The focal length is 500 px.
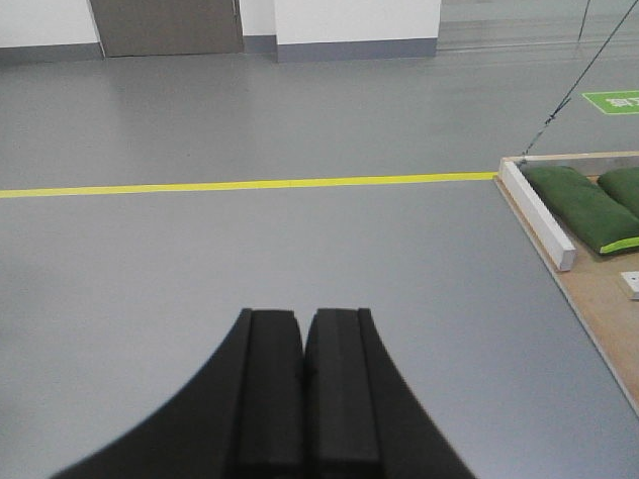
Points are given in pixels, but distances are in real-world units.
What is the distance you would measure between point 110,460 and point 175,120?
247.1 cm

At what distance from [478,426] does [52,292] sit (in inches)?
46.49

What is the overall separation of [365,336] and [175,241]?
5.087ft

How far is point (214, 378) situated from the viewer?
0.348 ft

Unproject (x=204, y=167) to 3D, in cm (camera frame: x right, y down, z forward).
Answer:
(-46.4, -29.2, 199.9)

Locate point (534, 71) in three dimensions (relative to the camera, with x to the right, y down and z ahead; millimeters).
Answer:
(1151, -905, 2691)

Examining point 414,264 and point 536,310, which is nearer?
point 536,310

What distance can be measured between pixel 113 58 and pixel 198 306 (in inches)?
99.21

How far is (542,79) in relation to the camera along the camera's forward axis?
102.63 inches

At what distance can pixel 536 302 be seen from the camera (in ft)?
4.396

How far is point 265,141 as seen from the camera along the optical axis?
2.164m

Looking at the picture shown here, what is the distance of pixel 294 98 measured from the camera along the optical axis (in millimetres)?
2540

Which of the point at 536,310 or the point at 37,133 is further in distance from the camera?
the point at 37,133

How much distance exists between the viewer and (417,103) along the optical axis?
7.955ft

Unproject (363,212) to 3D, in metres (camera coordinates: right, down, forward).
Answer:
(0.149, -0.091, 1.695)

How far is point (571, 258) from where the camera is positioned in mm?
1379

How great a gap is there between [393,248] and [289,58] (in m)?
1.875

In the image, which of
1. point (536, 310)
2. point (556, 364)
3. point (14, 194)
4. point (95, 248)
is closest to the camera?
point (556, 364)

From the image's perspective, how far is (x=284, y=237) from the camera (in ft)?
5.255

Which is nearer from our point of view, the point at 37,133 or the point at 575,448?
the point at 575,448

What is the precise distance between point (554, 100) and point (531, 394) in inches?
68.30

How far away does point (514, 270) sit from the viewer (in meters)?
1.442

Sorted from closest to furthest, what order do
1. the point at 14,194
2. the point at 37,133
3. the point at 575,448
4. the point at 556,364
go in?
the point at 575,448
the point at 556,364
the point at 14,194
the point at 37,133
